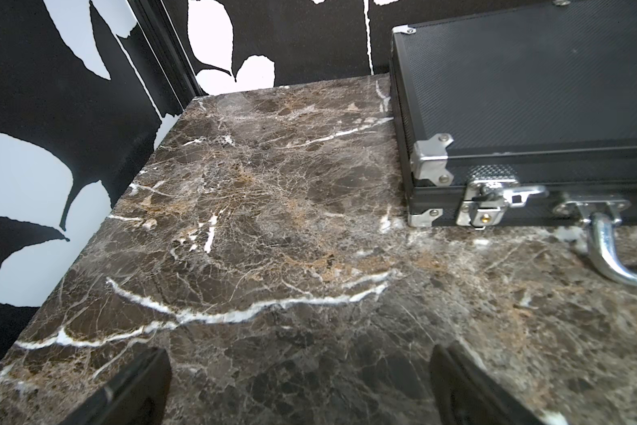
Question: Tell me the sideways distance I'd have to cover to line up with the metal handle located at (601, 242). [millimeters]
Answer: Right: 171 mm

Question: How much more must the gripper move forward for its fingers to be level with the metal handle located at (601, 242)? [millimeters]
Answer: 66 mm

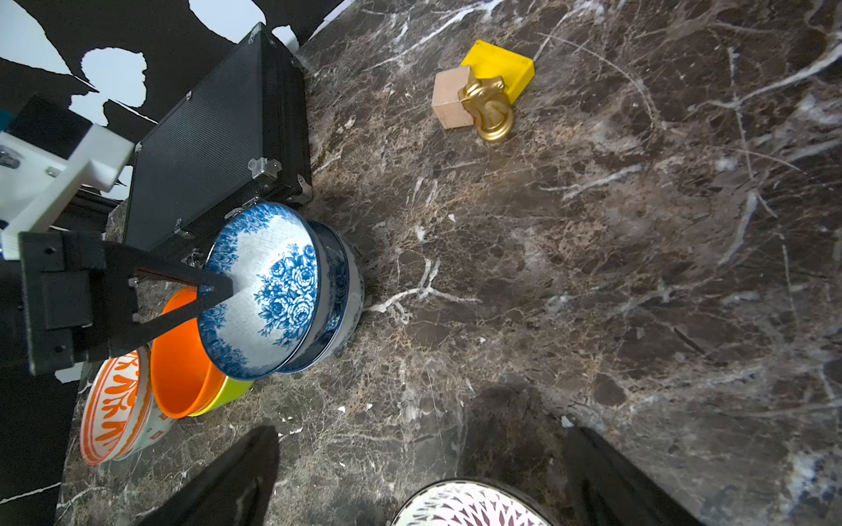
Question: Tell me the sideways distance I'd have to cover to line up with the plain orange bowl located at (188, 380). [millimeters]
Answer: Left: 232 mm

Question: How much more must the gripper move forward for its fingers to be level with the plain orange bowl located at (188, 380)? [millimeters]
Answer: 155 mm

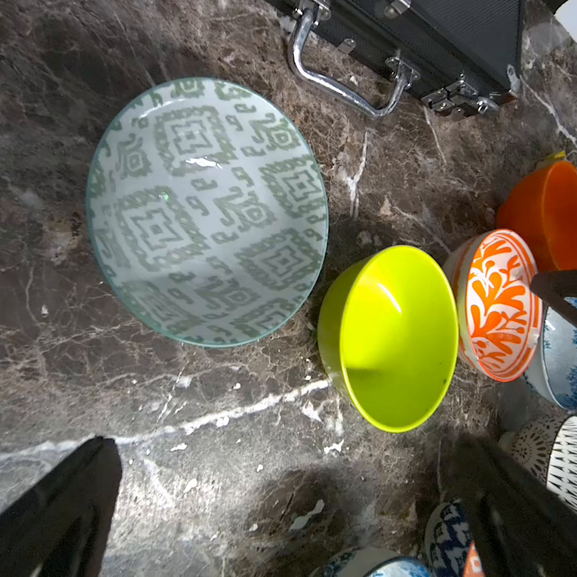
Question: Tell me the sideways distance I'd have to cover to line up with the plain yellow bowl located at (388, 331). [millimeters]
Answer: Right: 80 mm

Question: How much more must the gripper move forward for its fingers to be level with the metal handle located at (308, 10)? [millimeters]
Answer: 216 mm

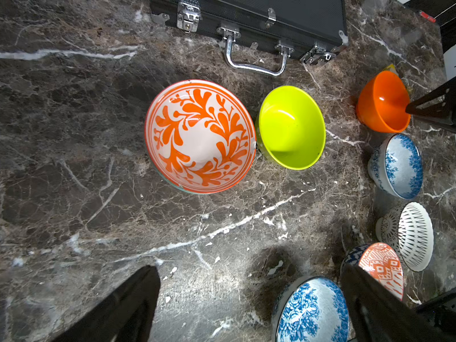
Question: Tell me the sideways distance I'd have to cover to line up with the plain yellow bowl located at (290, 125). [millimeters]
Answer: Right: 64 mm

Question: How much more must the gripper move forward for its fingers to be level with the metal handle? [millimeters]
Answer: 258 mm

